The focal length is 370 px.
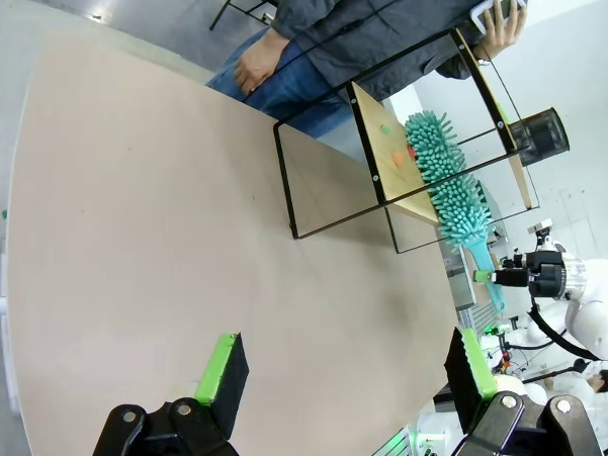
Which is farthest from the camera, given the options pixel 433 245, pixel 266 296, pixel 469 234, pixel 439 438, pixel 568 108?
pixel 568 108

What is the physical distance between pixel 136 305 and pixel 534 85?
3379mm

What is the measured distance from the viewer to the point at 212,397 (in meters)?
0.10

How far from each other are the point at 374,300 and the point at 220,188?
39.6 centimetres

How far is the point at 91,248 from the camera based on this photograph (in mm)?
303

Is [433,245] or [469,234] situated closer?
[469,234]

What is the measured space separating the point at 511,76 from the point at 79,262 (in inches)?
126.63

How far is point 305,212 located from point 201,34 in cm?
165.5

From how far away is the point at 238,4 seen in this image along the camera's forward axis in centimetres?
213.1

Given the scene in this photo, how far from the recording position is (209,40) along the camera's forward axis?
1.81 m

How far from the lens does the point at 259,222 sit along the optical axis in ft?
1.67

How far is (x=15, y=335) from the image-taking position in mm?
218

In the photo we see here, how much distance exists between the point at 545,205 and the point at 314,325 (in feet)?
11.06

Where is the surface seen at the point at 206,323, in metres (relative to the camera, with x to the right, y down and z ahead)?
(-0.106, 0.103, 0.382)

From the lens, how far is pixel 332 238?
2.143 ft

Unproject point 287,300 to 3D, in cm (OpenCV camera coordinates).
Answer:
(-2.3, 10.1, 50.1)

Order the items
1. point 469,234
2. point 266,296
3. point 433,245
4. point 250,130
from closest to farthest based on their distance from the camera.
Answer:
point 266,296, point 250,130, point 469,234, point 433,245

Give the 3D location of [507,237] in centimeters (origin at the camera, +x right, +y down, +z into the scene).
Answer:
(195.4, 7.9, 315.5)

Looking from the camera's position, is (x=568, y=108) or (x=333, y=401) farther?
(x=568, y=108)

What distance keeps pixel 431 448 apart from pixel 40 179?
1.10m

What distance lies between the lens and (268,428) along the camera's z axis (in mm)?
391

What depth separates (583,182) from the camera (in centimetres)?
273.9

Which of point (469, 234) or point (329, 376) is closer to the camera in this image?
point (329, 376)
